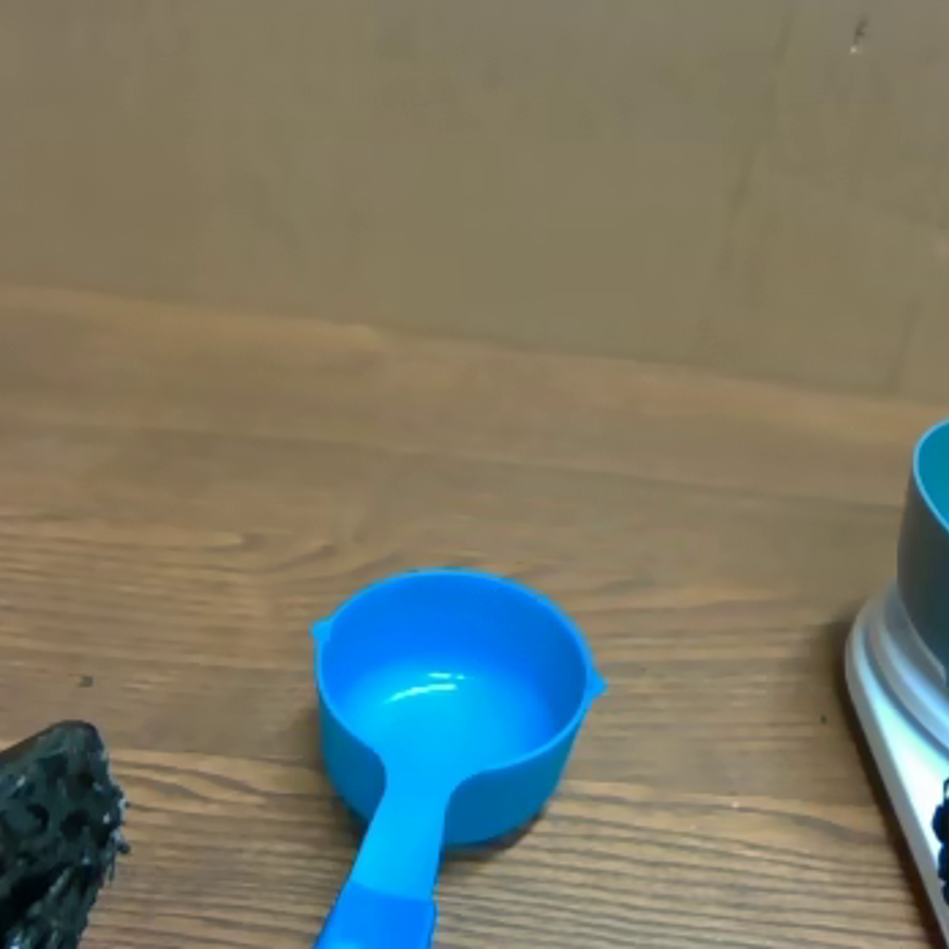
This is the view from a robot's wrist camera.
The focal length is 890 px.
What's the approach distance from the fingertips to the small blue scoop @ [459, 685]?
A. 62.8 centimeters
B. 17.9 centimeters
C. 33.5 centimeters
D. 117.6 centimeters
B
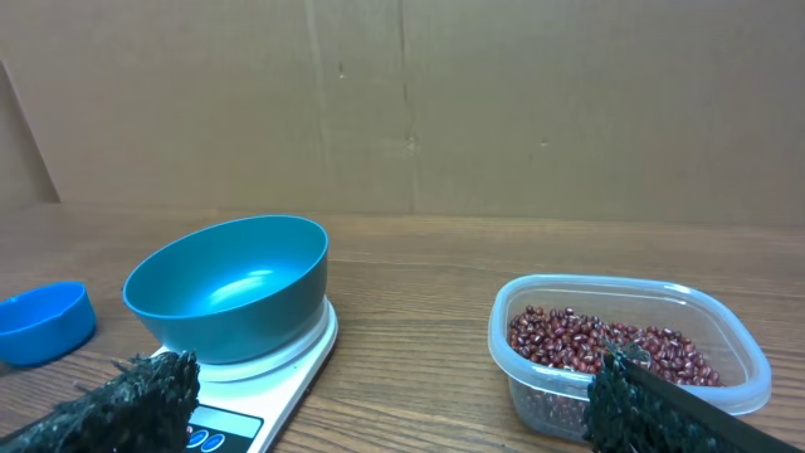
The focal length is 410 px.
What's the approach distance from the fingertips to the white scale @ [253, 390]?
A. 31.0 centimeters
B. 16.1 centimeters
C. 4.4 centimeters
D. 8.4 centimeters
B
